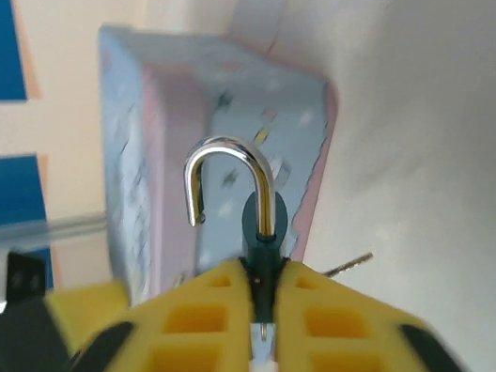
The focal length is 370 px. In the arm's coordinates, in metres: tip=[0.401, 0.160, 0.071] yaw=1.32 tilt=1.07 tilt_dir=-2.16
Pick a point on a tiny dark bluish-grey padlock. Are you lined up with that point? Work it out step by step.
Tiny dark bluish-grey padlock: pixel (264, 246)
Where the gripper would land if it went straight down: (418, 237)
Offset right in the image ≈ 0.008 m (as if seen from straight overhead; perspective puts the point's pixel left of the landing spot)
Offset up in the image ≈ 0.016 m (as if seen from straight overhead; perspective puts the point's pixel below the landing spot)
Image right, in the arm's axes = (cos(yaw), sin(yaw)) = (cos(1.32), sin(1.32)) = (0.248, 0.969)
Image up, in the arm's axes = (-sin(yaw), cos(yaw)) = (-0.969, 0.248)
Move = offset right × image right + offset up × image up = 0.008 × (0.248, 0.969) + 0.016 × (-0.969, 0.248) = (-0.014, 0.012) m
New position = tip + move = (0.401, 0.160) + (-0.014, 0.012) = (0.387, 0.172) m
Length of the move = √((-0.014)² + 0.012²) = 0.018 m
Lined up (within 0.02 m)? 0.018 < 0.02, so yes
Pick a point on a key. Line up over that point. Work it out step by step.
Key: pixel (349, 264)
Where the gripper would land if it went straight down: (418, 237)
Offset right in the image ≈ -0.031 m
Offset up in the image ≈ -0.023 m
Image right, in the arm's axes = (cos(yaw), sin(yaw)) = (cos(1.32), sin(1.32)) = (0.248, 0.969)
Image up, in the arm's axes = (-sin(yaw), cos(yaw)) = (-0.969, 0.248)
Move = offset right × image right + offset up × image up = -0.031 × (0.248, 0.969) + (-0.023) × (-0.969, 0.248) = (0.015, -0.036) m
New position = tip + move = (0.401, 0.160) + (0.015, -0.036) = (0.416, 0.124) m
Length of the move = √(0.015² + (-0.036)²) = 0.039 m
Lined up already (within 0.02 m)? 0.039 ≥ 0.02, so no
